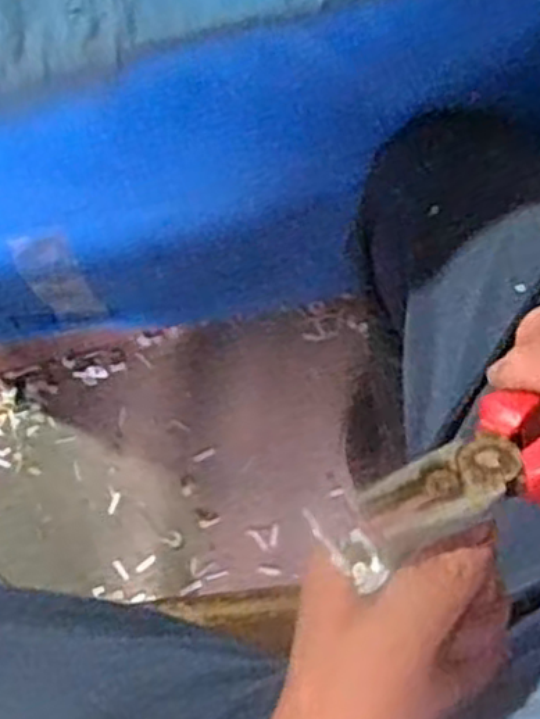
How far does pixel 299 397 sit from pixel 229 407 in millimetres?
74

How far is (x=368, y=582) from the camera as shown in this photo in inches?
12.65

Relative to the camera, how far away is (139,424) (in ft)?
3.286

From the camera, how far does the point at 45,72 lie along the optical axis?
395 mm

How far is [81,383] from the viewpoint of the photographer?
101.2 centimetres

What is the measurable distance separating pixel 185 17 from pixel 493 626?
0.275 meters

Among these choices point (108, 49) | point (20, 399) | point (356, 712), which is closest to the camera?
point (356, 712)

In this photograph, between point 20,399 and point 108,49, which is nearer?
point 108,49

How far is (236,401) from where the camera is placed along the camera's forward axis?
1003 millimetres

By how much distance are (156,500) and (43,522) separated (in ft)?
0.381

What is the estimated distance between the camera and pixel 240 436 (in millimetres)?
990

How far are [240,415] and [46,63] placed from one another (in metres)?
0.637

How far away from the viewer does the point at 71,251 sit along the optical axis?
2.246 ft

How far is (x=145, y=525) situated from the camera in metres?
0.965

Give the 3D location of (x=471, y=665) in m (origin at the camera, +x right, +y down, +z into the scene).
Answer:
(0.068, 0.102, 0.331)

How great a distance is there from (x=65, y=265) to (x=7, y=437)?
0.353m

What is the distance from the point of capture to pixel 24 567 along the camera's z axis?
959mm

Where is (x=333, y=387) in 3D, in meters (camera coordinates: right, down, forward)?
(0.068, 0.029, 1.001)

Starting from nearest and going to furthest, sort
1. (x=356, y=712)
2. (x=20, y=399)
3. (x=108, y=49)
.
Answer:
(x=356, y=712), (x=108, y=49), (x=20, y=399)

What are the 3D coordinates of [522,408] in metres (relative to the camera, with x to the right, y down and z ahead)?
(0.088, 0.017, 0.330)

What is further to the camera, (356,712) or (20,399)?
(20,399)

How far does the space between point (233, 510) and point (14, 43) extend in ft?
2.097
